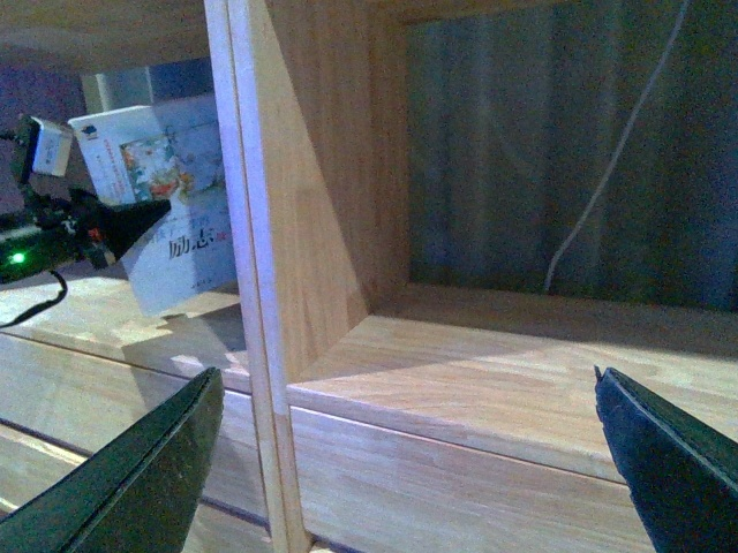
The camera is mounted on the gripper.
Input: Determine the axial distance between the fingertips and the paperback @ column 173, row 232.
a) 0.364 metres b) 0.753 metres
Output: a
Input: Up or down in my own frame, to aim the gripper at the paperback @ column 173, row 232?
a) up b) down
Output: b
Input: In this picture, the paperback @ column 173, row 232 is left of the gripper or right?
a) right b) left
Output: b
